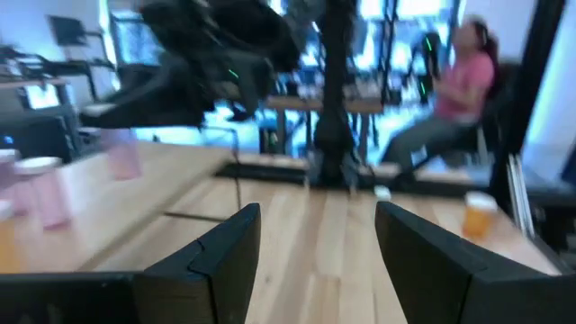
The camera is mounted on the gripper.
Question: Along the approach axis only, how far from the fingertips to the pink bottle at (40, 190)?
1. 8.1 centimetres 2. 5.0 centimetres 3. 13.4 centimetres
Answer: 3

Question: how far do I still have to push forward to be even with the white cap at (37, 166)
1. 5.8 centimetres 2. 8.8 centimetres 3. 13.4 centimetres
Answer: 3

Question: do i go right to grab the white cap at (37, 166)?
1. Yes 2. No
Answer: 2

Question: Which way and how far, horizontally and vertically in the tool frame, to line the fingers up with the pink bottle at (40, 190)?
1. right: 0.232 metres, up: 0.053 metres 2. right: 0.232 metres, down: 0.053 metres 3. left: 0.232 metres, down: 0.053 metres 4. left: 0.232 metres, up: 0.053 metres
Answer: 3

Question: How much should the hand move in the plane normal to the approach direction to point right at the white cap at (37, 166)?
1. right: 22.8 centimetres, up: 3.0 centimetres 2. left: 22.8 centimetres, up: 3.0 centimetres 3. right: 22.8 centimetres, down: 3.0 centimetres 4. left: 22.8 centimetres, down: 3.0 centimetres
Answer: 4

